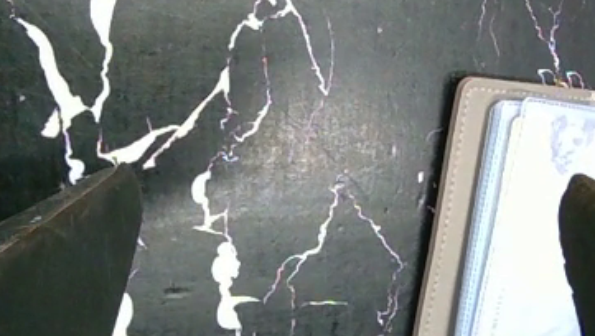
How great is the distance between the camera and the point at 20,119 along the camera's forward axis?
19.3 cm

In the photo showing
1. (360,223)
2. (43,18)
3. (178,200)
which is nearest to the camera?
(43,18)

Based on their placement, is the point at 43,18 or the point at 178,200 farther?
the point at 178,200

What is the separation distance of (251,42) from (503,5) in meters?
0.090

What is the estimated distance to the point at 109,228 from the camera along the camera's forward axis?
0.141 m

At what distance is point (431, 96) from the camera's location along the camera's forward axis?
23.5 cm

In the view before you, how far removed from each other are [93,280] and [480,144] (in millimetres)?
148

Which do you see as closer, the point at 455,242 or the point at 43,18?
the point at 43,18

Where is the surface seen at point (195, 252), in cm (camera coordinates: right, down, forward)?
(-3.0, 2.5, 22.0)

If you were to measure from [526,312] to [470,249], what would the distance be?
0.036 m

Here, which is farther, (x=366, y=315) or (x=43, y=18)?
(x=366, y=315)

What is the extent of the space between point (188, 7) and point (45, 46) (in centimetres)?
3.9

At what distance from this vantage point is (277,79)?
0.215 m

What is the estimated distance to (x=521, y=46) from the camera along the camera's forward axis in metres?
0.243

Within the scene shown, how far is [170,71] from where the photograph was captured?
0.666 feet

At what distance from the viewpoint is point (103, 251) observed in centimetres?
13.7

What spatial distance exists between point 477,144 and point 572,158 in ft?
0.125

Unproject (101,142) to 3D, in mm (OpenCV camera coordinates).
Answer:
(-54, -7, 202)

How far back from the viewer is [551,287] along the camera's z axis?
0.840ft

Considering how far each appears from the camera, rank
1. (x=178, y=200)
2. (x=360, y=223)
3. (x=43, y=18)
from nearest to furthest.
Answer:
(x=43, y=18)
(x=178, y=200)
(x=360, y=223)

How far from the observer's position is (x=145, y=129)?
205 millimetres

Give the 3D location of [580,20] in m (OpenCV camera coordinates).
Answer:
(0.103, -0.053, 0.248)

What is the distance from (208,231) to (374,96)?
0.219 feet
